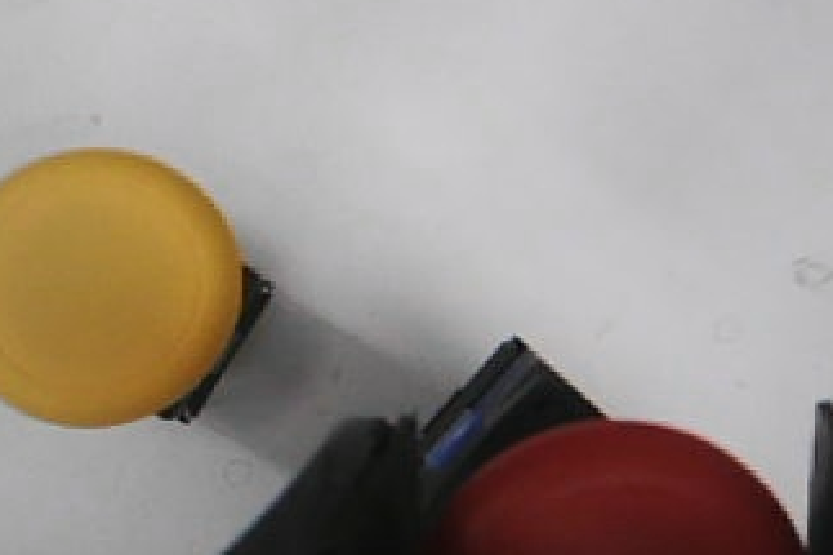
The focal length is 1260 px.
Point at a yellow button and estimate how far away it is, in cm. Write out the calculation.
Position in the image: (99, 272)
Edges: (95, 151), (95, 424)
Size in the image = 424 - 151 = 273 px
Actual size ≈ 3.8 cm
Depth = focal length * actual size / size in the image = 1260 * 3.8 / 273 = 17.5 cm
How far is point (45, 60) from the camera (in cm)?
24.4
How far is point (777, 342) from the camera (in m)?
0.276
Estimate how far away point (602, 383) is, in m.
0.266
